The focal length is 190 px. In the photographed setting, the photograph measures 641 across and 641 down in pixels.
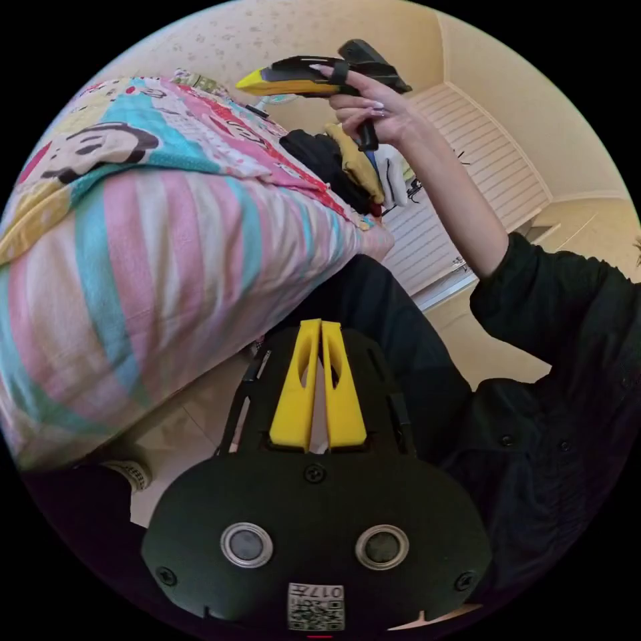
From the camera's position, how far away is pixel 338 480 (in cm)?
4.4

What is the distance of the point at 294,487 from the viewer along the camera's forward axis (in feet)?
0.138

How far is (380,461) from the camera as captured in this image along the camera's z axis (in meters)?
0.049

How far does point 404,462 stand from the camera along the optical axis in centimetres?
4.8
